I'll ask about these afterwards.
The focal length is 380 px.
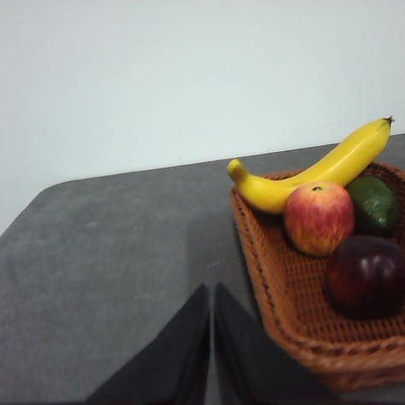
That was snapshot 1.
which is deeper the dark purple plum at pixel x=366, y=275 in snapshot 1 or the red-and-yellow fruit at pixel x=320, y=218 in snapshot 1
the red-and-yellow fruit
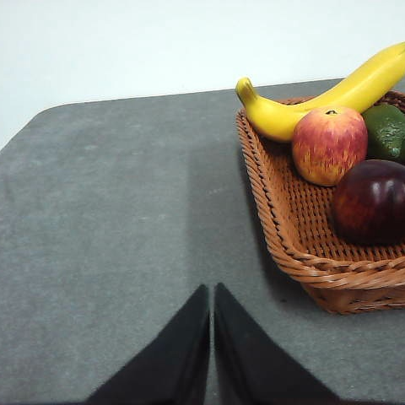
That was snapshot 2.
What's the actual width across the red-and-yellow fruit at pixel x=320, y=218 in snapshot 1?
0.066 m
